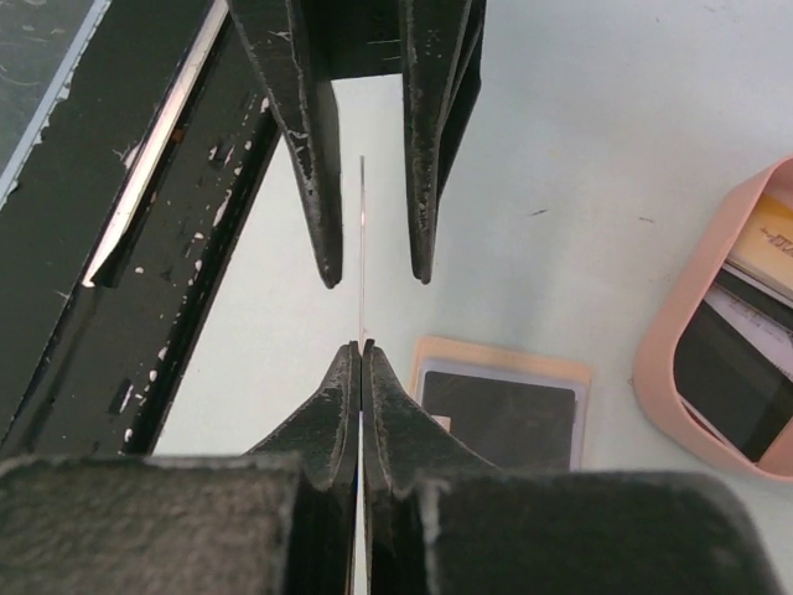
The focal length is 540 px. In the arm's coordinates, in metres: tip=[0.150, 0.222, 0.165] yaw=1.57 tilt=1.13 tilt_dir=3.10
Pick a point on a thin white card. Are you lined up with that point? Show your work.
Thin white card: pixel (363, 248)
Going straight down, the gripper lands at: (338, 392)
Error right in the picture ≈ 0.015 m
Error up in the picture ≈ 0.085 m
Picture right, in the arm's axes = (cos(yaw), sin(yaw)) = (cos(1.57), sin(1.57)) = (0.001, 1.000)
Picture up, in the arm's axes = (-sin(yaw), cos(yaw)) = (-1.000, 0.001)
Move = error right × picture right + error up × picture up = 0.015 × (0.001, 1.000) + 0.085 × (-1.000, 0.001) = (-0.085, 0.015) m
Target = tip + move = (0.150, 0.222) + (-0.085, 0.015) = (0.065, 0.237) m
Distance to move = √((-0.085)² + 0.015²) = 0.086 m
Lined up (within 0.02 m)? 0.086 ≥ 0.02, so no
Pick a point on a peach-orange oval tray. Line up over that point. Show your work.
Peach-orange oval tray: pixel (664, 325)
Going straight down, the gripper lands at: (338, 392)
Error right in the picture ≈ 0.184 m
Error up in the picture ≈ 0.036 m
Picture right, in the arm's axes = (cos(yaw), sin(yaw)) = (cos(1.57), sin(1.57)) = (0.001, 1.000)
Picture up, in the arm's axes = (-sin(yaw), cos(yaw)) = (-1.000, 0.001)
Move = error right × picture right + error up × picture up = 0.184 × (0.001, 1.000) + 0.036 × (-1.000, 0.001) = (-0.036, 0.184) m
Target = tip + move = (0.150, 0.222) + (-0.036, 0.184) = (0.114, 0.406) m
Distance to move = √((-0.036)² + 0.184²) = 0.187 m
Lined up before the move (within 0.02 m)? 0.187 ≥ 0.02, so no
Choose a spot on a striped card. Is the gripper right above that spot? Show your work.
Striped card: pixel (760, 325)
Going straight down, the gripper lands at: (338, 392)
Error right in the picture ≈ 0.251 m
Error up in the picture ≈ 0.039 m
Picture right, in the arm's axes = (cos(yaw), sin(yaw)) = (cos(1.57), sin(1.57)) = (0.001, 1.000)
Picture up, in the arm's axes = (-sin(yaw), cos(yaw)) = (-1.000, 0.001)
Move = error right × picture right + error up × picture up = 0.251 × (0.001, 1.000) + 0.039 × (-1.000, 0.001) = (-0.039, 0.251) m
Target = tip + move = (0.150, 0.222) + (-0.039, 0.251) = (0.111, 0.473) m
Distance to move = √((-0.039)² + 0.251²) = 0.254 m
Lined up (within 0.02 m)? 0.254 ≥ 0.02, so no
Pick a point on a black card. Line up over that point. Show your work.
Black card: pixel (499, 419)
Going straight down, the gripper lands at: (338, 392)
Error right in the picture ≈ 0.088 m
Error up in the picture ≈ -0.015 m
Picture right, in the arm's axes = (cos(yaw), sin(yaw)) = (cos(1.57), sin(1.57)) = (0.001, 1.000)
Picture up, in the arm's axes = (-sin(yaw), cos(yaw)) = (-1.000, 0.001)
Move = error right × picture right + error up × picture up = 0.088 × (0.001, 1.000) + (-0.015) × (-1.000, 0.001) = (0.015, 0.088) m
Target = tip + move = (0.150, 0.222) + (0.015, 0.088) = (0.165, 0.310) m
Distance to move = √(0.015² + 0.088²) = 0.089 m
Lined up before the move (within 0.02 m)? 0.089 ≥ 0.02, so no
